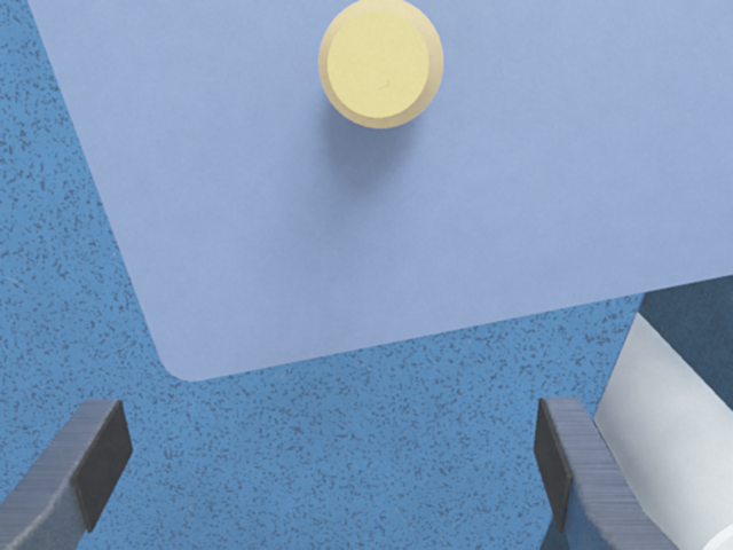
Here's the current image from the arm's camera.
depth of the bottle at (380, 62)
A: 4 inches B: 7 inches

B

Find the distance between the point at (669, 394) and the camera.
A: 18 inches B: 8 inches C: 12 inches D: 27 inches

A

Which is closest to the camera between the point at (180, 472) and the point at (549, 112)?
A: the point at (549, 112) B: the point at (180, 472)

A

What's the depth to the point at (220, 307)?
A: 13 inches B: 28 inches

A

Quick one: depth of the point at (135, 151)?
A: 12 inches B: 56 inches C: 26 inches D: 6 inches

A

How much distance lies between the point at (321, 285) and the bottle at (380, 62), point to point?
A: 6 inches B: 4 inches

A

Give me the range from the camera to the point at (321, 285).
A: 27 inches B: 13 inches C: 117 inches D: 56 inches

B

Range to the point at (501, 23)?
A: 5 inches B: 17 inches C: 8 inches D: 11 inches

D

